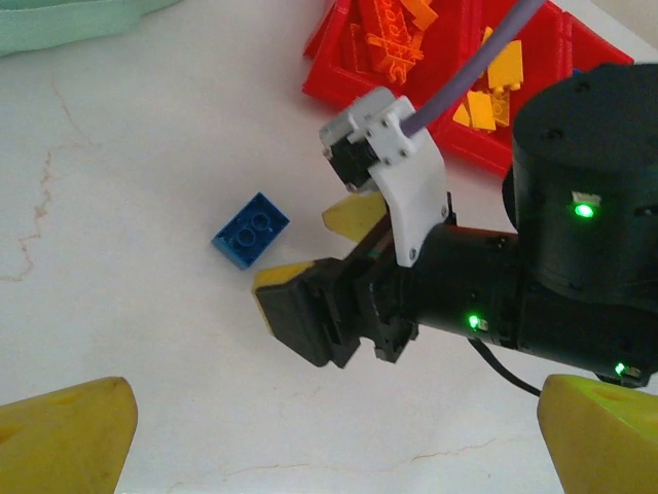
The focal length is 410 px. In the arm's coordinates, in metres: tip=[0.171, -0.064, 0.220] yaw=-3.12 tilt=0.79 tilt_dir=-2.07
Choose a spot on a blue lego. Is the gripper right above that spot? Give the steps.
Blue lego: at (249, 230)
Going straight down, the gripper lands at: (199, 356)
Error right in the image ≈ 0.026 m
Error up in the image ≈ 0.087 m
Image right, in the arm's axes = (cos(yaw), sin(yaw)) = (cos(-3.12), sin(-3.12)) = (-1.000, -0.022)
Image up, in the arm's axes = (-sin(yaw), cos(yaw)) = (0.022, -1.000)
Move = error right × image right + error up × image up = 0.026 × (-1.000, -0.022) + 0.087 × (0.022, -1.000) = (-0.024, -0.088) m
Target = tip + move = (0.171, -0.064) + (-0.024, -0.088) = (0.147, -0.152) m
Distance to move = √((-0.024)² + (-0.088)²) = 0.091 m
Lined up (within 0.02 m)? 0.091 ≥ 0.02, so no
